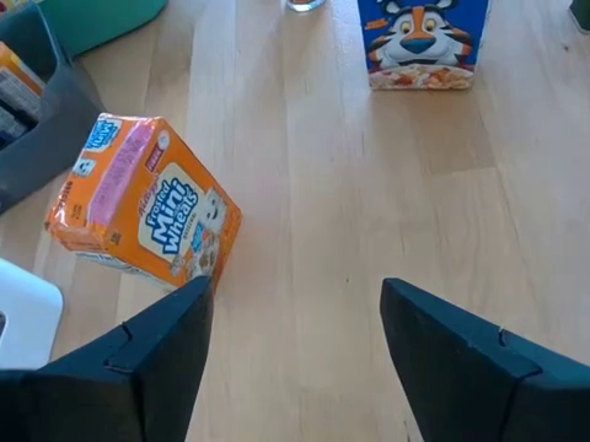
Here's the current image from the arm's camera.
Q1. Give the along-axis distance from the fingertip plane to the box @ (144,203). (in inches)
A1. 4.0 inches.

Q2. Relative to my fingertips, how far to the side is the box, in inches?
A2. Left 2.8 inches.

